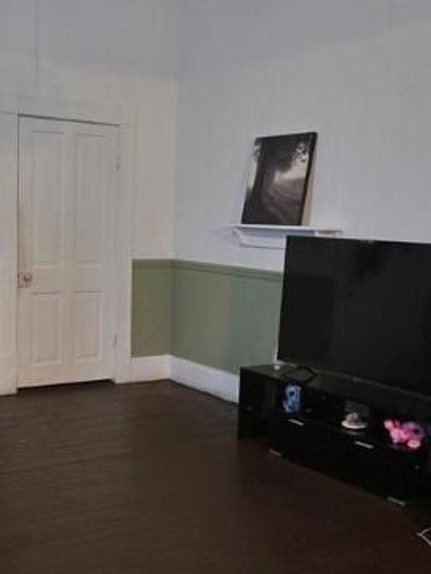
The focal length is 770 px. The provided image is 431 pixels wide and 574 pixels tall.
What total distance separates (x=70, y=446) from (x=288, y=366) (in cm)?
148

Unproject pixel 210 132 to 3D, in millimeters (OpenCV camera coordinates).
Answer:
(-47, -1221, 6200)

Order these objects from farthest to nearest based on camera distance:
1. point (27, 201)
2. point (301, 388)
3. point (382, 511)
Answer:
point (27, 201) → point (301, 388) → point (382, 511)

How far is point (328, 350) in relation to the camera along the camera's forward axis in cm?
458

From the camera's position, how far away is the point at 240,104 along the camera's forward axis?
5.89 meters

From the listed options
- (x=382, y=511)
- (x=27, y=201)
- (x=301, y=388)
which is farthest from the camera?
(x=27, y=201)

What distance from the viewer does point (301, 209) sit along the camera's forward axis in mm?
5265

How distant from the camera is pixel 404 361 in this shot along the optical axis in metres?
4.13

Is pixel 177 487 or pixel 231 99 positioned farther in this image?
pixel 231 99

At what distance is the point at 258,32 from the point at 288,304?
84.4 inches

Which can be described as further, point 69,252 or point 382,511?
point 69,252

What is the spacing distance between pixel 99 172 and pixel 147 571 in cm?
390

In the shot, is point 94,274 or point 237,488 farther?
point 94,274

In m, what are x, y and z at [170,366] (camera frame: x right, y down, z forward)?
(-0.39, 0.70, 6.72)

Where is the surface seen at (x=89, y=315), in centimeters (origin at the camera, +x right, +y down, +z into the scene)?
(-104, 24, 630)

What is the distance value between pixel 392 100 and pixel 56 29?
8.93 feet

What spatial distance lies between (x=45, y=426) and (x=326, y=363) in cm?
189

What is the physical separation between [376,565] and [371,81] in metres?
2.91

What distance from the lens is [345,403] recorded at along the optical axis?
4418 millimetres

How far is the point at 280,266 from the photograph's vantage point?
5509 mm

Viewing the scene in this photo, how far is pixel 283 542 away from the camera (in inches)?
133

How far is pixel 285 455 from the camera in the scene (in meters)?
4.63

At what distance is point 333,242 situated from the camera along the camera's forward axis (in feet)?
15.1
